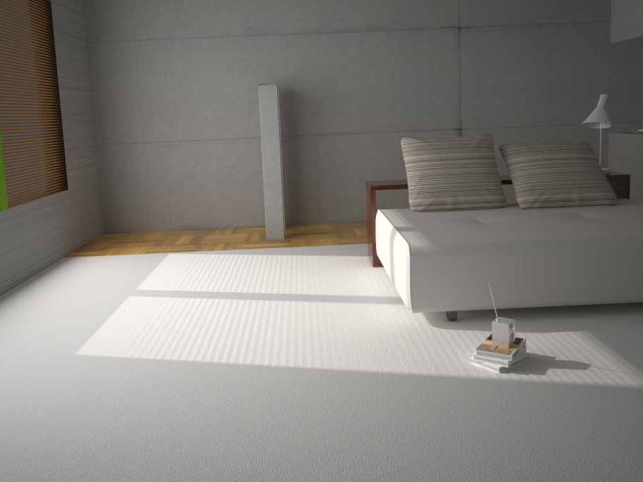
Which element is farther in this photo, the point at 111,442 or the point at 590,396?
the point at 590,396

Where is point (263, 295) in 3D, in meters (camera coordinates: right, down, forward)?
(-0.44, 0.41, 4.83)

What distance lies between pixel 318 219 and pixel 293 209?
12.9 inches

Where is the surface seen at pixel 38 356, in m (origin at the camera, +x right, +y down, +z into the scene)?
(-1.66, 0.68, 3.76)

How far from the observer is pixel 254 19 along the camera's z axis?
7.39 meters

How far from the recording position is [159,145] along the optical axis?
7.65 metres

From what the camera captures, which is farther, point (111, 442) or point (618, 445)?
point (111, 442)

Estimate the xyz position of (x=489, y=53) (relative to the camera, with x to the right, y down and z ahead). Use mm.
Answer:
(2036, -2269, 7565)

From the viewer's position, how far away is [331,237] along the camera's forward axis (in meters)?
6.99

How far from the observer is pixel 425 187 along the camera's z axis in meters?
5.16

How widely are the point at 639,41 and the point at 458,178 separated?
3.03m

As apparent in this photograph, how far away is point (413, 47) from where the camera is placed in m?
7.52

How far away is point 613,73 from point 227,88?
4.71 m

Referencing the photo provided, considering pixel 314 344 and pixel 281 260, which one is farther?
pixel 281 260

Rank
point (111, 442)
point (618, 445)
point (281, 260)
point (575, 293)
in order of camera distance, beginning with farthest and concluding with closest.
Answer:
point (281, 260)
point (575, 293)
point (111, 442)
point (618, 445)

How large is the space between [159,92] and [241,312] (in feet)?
13.4

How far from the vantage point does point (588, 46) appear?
299 inches

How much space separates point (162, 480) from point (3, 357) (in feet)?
6.05

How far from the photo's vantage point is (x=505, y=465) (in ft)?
8.09

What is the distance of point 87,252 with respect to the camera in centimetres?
667

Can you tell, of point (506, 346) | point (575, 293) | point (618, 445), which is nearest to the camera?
point (618, 445)

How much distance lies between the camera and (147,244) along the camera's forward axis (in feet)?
23.0

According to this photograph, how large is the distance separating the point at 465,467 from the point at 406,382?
2.56ft
